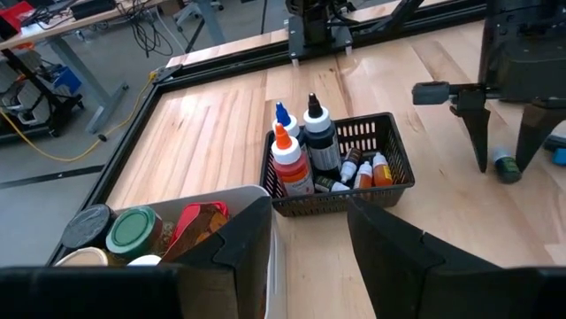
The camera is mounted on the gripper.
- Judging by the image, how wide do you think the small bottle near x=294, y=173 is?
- Probably around 0.032 meters.
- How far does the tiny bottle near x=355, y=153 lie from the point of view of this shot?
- I'd say 0.352 meters.
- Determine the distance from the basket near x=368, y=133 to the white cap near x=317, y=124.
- 0.089 meters or so.
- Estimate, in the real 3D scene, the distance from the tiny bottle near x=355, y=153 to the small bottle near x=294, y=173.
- It's about 0.101 meters.
